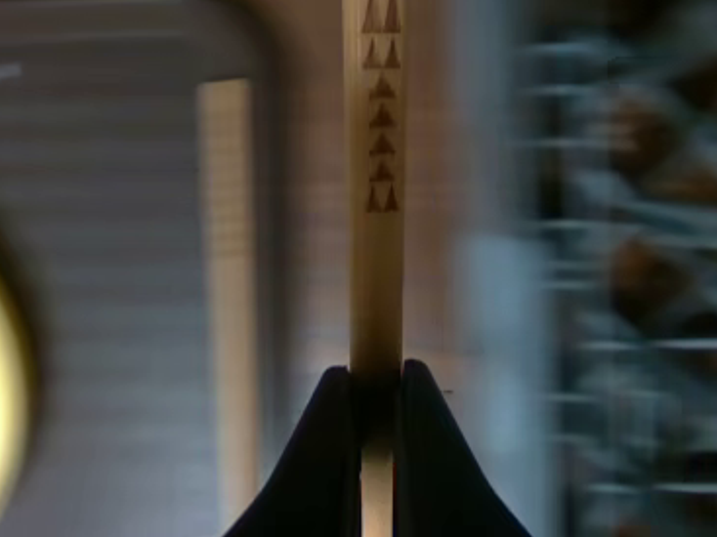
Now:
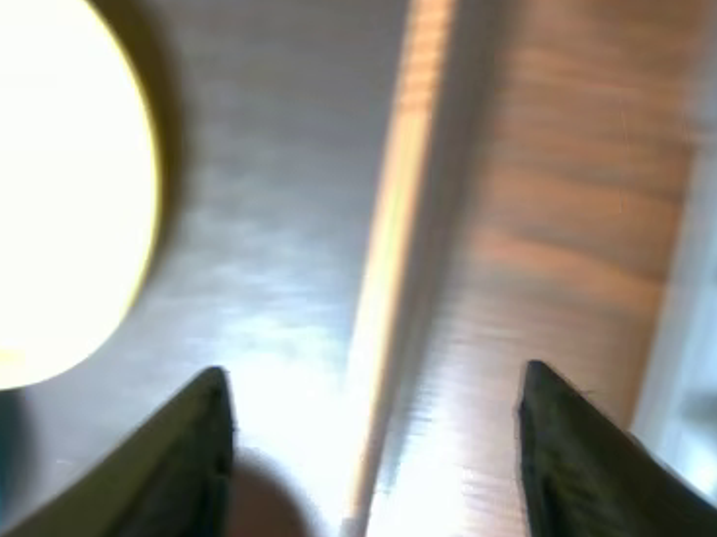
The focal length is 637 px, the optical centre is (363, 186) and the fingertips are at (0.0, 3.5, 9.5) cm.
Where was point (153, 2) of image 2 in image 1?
out of view
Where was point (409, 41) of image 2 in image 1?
[210, 197]
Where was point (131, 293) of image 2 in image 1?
[8, 474]
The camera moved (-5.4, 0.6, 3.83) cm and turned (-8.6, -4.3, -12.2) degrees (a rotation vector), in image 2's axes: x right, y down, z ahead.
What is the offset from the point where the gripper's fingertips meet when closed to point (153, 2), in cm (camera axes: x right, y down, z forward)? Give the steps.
Match in image 1: out of view, so can't triangulate
Depth ≈ 24.3 cm
Right of the camera = (x − centre x) × depth ÷ focal length = (153 − 363) × 24.3 ÷ 637 = -8.0 cm
Down from the camera = (y − centre y) × depth ÷ focal length = (2 − 186) × 24.3 ÷ 637 = -7.0 cm
Offset = (right, down, depth) − fingertips = (-8.0, -7.0, 24.3) − (0.0, 3.5, 9.5) = (-8.0, -10.5, 14.8) cm
Would the fingertips close on that exact spot? no
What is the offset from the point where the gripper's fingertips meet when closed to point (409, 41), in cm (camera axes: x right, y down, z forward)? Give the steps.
Match in image 1: (210, 197)
Lens distortion: small
With the camera's turn undone = (210, 197) rotated by (8.6, 4.3, 12.2) degrees = (269, 75)
Shift in x = 269 − 409 = -140 px
Pixels from centre = 269 − 363 = -94 px
Depth = (focal length × move right − pixels from centre × move ahead) ÷ shift = (637 × (-5.4) − (-94) × 3.83) ÷ (-140) = (-3439.8 − (-360.02)) ÷ (-140) = -3079.78 ÷ (-140) = 22.0 cm
Right of the camera = (x − centre x) × depth ÷ focal length = (409 − 363) × 22.0 ÷ 637 = 1.6 cm
Down from the camera = (y − centre y) × depth ÷ focal length = (41 − 186) × 22.0 ÷ 637 = -5.0 cm
Offset = (right, down, depth) − fingertips = (1.6, -5.0, 22.0) − (0.0, 3.5, 9.5) = (1.6, -8.5, 12.5) cm
Would the fingertips close on that exact spot? no
